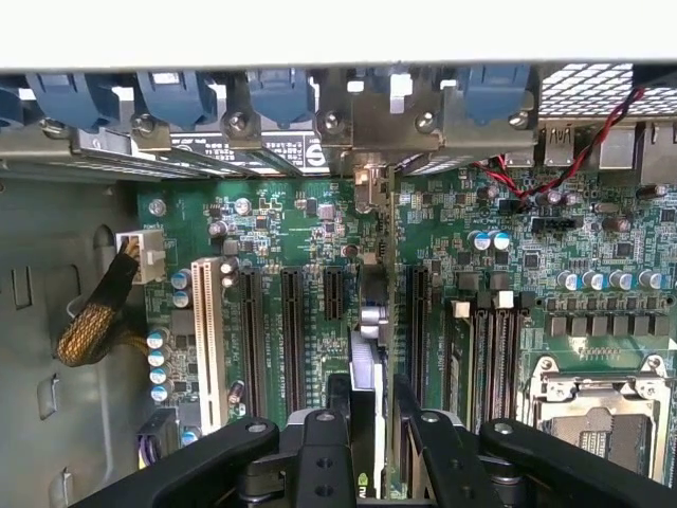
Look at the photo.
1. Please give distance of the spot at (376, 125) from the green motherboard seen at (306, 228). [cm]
Roughly 11.4 cm
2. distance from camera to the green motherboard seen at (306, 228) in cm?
Roughly 20.2 cm
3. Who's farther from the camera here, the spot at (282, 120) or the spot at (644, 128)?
The spot at (644, 128)
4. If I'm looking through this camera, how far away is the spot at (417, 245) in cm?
Roughly 20.2 cm
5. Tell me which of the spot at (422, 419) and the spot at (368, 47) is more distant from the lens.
The spot at (422, 419)
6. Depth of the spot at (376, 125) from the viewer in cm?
Roughly 9.2 cm
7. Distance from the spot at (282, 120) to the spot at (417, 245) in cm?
Roughly 13.1 cm
